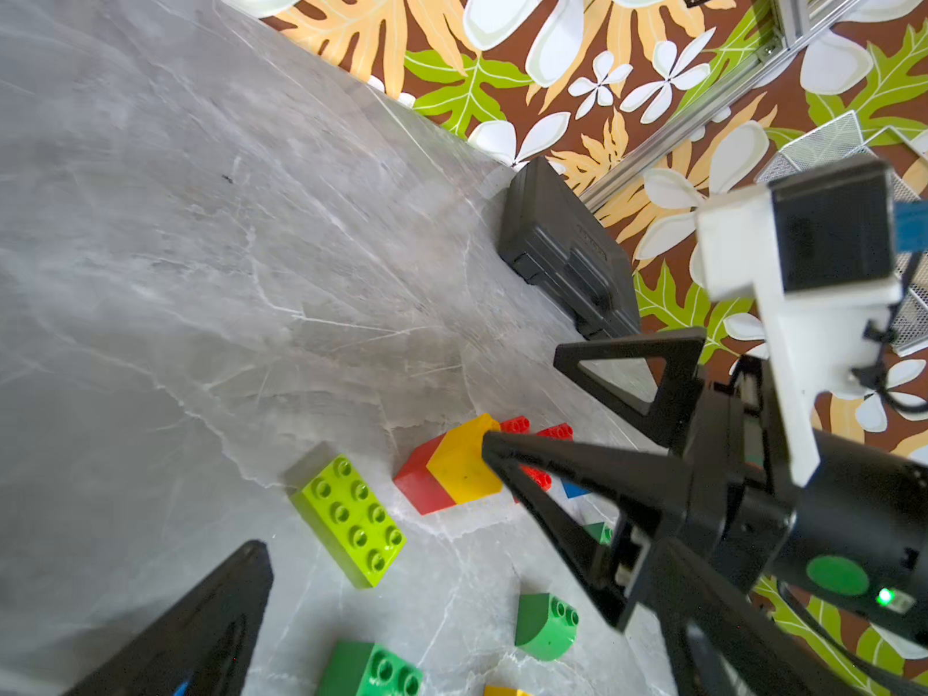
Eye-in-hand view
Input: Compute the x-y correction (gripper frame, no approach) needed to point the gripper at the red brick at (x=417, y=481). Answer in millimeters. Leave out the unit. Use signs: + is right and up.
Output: -27, -101
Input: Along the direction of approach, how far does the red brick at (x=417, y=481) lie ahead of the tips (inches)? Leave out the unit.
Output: 5.0
